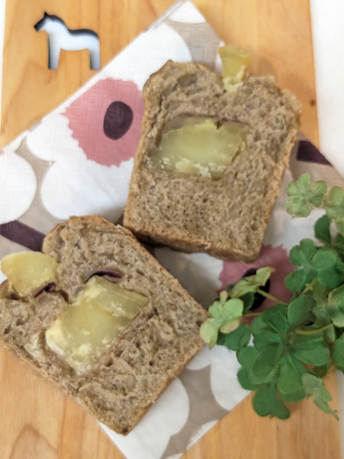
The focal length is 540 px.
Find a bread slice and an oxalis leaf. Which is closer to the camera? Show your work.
Bread slice: pixel (202, 197), depth ≈ 36.1 cm
Oxalis leaf: pixel (221, 318), depth ≈ 32.8 cm
Comparison: 32.8 < 36.1
Answer: oxalis leaf
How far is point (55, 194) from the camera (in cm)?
38.4
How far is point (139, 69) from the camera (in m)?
0.39
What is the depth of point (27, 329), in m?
0.36
